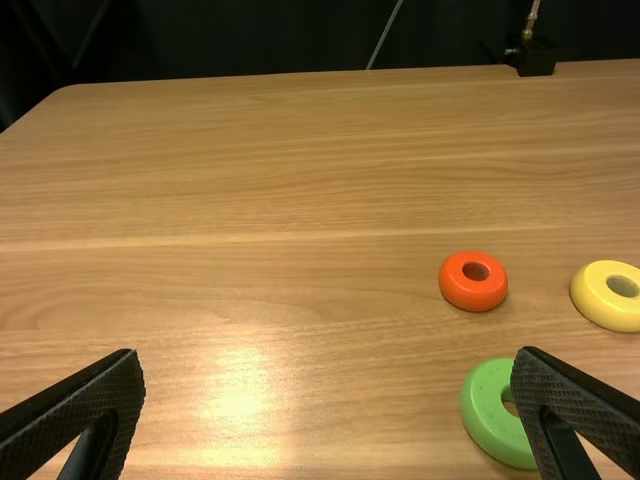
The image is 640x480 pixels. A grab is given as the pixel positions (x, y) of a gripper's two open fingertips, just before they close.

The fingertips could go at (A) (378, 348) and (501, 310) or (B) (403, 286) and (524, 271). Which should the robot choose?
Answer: B

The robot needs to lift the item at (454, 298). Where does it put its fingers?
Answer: [[422, 273], [521, 305]]

